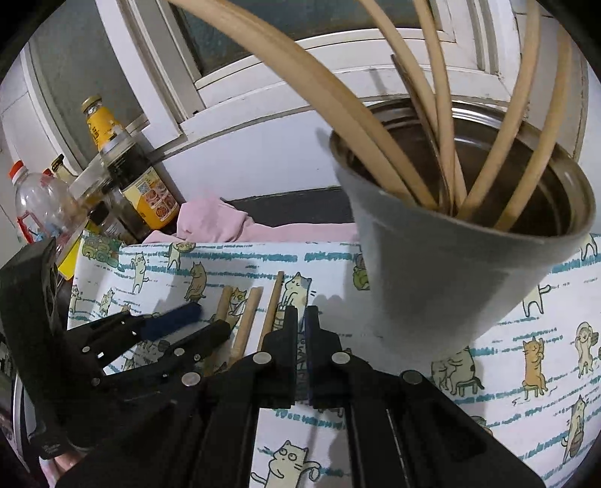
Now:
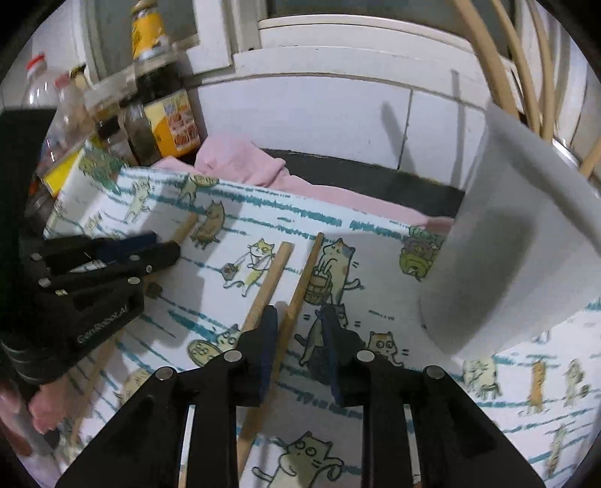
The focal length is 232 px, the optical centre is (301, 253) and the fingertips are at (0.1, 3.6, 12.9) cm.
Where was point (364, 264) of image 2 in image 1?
[321, 291]
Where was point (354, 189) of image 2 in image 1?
[310, 220]
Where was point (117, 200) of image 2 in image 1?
[122, 276]
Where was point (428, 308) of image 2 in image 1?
[383, 319]
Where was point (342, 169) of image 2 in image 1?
[301, 201]
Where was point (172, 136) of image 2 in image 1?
[153, 210]
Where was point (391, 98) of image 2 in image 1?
[321, 123]
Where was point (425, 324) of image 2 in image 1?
[381, 335]
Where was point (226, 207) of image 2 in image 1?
[205, 265]
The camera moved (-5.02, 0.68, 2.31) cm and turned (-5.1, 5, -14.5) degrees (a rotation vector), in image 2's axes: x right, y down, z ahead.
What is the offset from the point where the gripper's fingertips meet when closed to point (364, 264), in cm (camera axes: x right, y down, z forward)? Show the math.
Match in image 1: (321, 291)
Lens distortion: small
Corrected for the turn = (321, 291) rotated by (5.1, -5, 14.5) degrees = (293, 271)
Parallax in x = 293 − 364 = -71 px
Pixels from centre = 293 − 301 = -8 px
Depth = (focal length × move right − pixels from centre × move ahead) / parallax = (232 × (-5.02) − (-8) × 2.31) / (-71) = (-1164.64 − (-18.48)) / (-71) = -1146.16 / (-71) = 16.1 cm
Right of the camera = (x − centre x) × depth / focal length = (364 − 301) × 16.1 / 232 = 4.4 cm
Down from the camera = (y − centre y) × depth / focal length = (264 − 253) × 16.1 / 232 = 0.8 cm
From the fingertips = (right, down, depth) − fingertips = (4.4, 0.8, 16.1) − (0.1, 3.6, 12.9) = (4.3, -2.8, 3.2) cm
Between the fingers? no
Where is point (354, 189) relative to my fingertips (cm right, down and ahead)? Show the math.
Match in image 1: (310, 220)
Lens distortion: small
Corrected for the turn = (310, 220) rotated by (5.1, -5, 14.5) degrees = (301, 200)
Parallax in x = 301 − 354 = -53 px
Pixels from centre = 301 − 301 = 0 px
Depth = (focal length × move right − pixels from centre × move ahead) / parallax = (232 × (-5.02) − 0 × 2.31) / (-53) = (-1164.64 − 0) / (-53) = -1164.64 / (-53) = 22.0 cm
Right of the camera ≈ 5.3 cm
Down from the camera ≈ -6.3 cm
From the fingertips = (right, down, depth) − fingertips = (5.3, -6.3, 22.0) − (0.1, 3.6, 12.9) = (5.2, -9.9, 9.1) cm
Between the fingers? no
